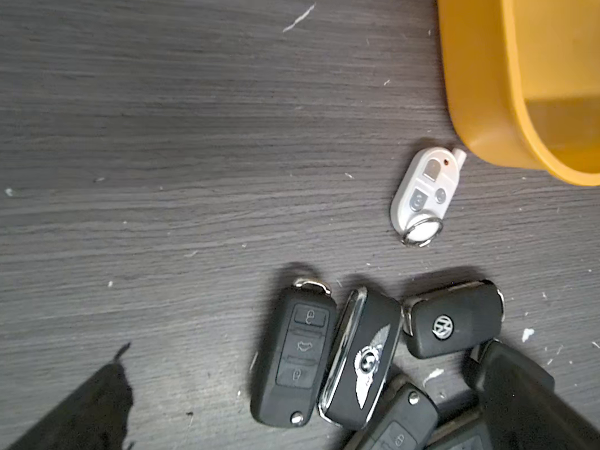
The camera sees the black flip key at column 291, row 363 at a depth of 18.8 centimetres.
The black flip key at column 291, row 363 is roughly 3.3 centimetres across.
